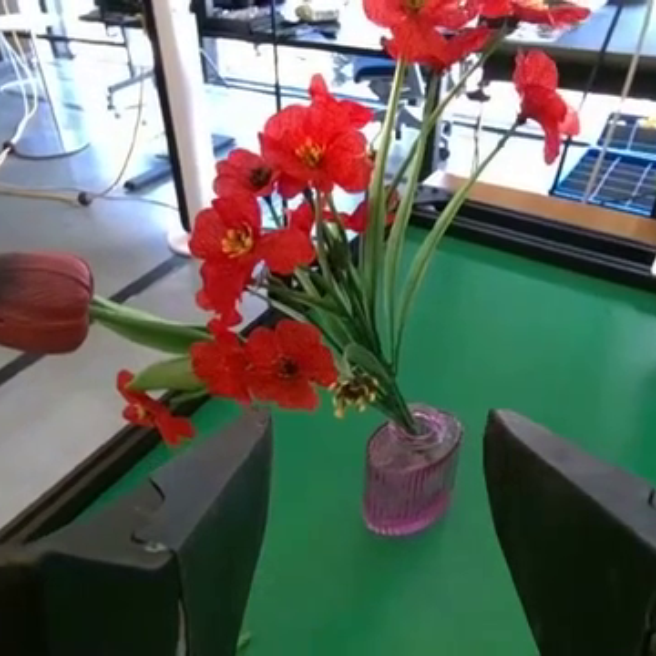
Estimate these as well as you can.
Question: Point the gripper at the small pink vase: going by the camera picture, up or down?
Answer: down

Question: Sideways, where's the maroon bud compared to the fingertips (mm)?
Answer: 111 mm to the left

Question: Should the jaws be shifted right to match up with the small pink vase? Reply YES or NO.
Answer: YES

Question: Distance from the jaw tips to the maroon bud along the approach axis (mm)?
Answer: 100 mm

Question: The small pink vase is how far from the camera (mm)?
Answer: 350 mm

